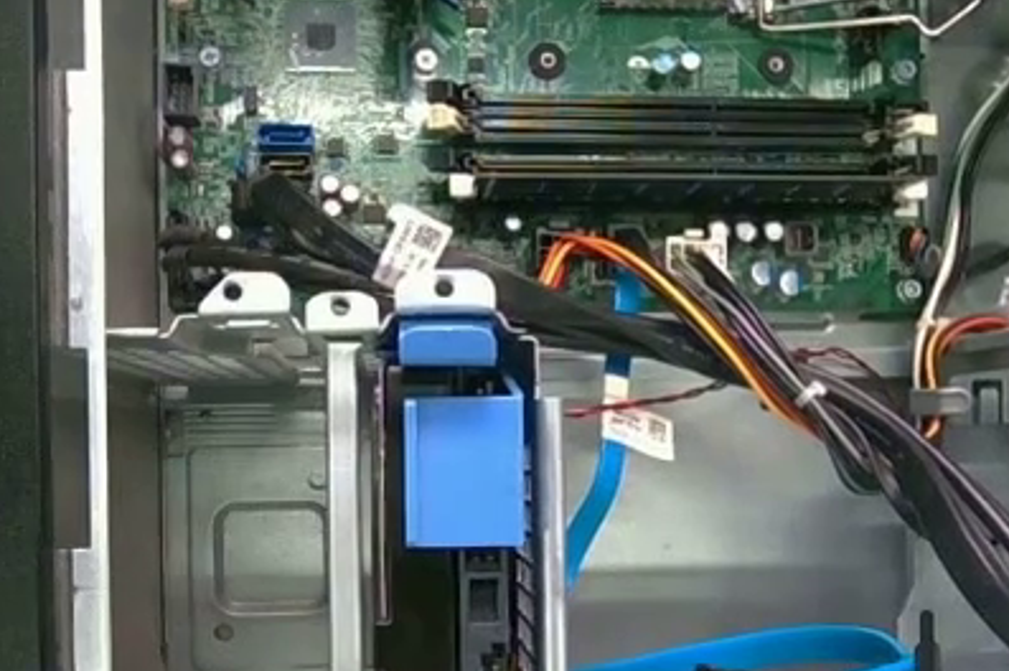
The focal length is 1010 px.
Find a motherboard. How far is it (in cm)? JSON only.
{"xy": [486, 19], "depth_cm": 32.0}
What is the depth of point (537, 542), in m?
0.188
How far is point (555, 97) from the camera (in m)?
0.316
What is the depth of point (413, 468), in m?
0.173
